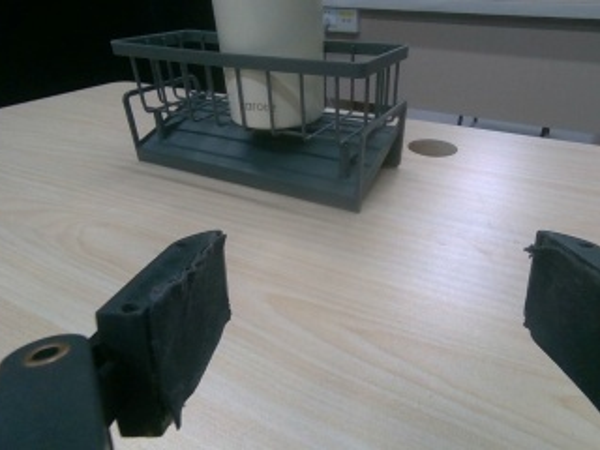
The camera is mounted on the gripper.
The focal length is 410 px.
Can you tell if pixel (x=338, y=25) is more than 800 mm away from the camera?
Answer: Yes.
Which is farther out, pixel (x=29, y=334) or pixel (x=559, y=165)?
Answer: Pixel (x=559, y=165).
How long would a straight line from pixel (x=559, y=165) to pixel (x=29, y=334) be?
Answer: ~416 mm.
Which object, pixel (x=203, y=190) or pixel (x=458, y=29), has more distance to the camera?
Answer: Pixel (x=458, y=29).
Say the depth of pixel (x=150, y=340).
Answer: ~68 mm.
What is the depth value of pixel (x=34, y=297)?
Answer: ~240 mm.
